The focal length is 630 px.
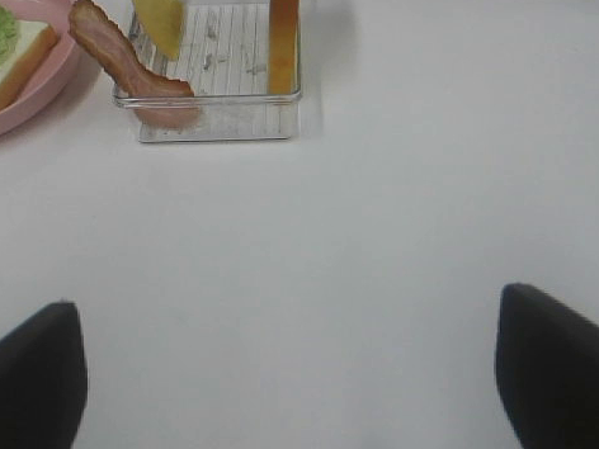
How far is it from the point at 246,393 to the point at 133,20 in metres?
0.300

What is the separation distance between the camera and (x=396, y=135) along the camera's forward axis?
1.544 ft

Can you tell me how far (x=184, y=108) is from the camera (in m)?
0.439

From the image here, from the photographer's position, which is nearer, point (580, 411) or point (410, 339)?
point (580, 411)

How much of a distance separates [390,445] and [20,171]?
314 millimetres

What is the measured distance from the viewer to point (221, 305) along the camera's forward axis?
39.1 cm

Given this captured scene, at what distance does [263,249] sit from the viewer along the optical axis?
0.414m

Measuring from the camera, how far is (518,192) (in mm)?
437

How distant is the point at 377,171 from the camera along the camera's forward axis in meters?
0.450

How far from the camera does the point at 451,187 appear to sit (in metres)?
0.441

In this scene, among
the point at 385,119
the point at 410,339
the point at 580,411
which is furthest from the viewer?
the point at 385,119

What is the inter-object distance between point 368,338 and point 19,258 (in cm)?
23.0

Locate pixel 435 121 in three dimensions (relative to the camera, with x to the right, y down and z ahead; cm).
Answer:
(10.3, -7.8, 47.8)

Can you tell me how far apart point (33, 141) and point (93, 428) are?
23.2cm

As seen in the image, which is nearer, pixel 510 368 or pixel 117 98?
pixel 510 368

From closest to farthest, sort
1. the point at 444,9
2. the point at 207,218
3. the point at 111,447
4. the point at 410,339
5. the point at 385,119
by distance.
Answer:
the point at 111,447 → the point at 410,339 → the point at 207,218 → the point at 385,119 → the point at 444,9

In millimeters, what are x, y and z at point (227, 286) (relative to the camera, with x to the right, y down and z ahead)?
(-45, 38, 399)

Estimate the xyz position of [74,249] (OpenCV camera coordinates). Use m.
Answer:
(-0.149, 0.016, 0.418)

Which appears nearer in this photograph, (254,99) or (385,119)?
(254,99)

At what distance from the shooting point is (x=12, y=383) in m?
0.092

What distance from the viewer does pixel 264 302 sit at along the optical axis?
0.392 m

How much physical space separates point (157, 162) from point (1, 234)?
11.5cm

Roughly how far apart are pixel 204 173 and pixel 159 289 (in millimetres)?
97
